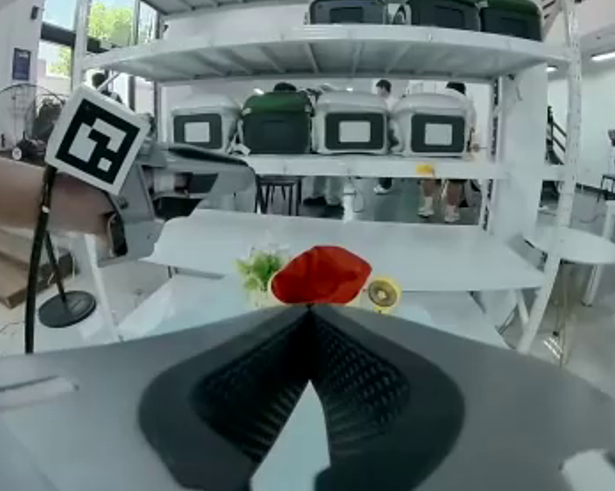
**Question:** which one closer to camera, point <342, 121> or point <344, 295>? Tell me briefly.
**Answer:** Point <344, 295> is nearer the lens.

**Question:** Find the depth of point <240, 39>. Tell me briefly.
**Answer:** Close to 64.9 cm.

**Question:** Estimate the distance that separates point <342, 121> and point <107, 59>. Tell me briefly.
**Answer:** 96.0 cm or so.

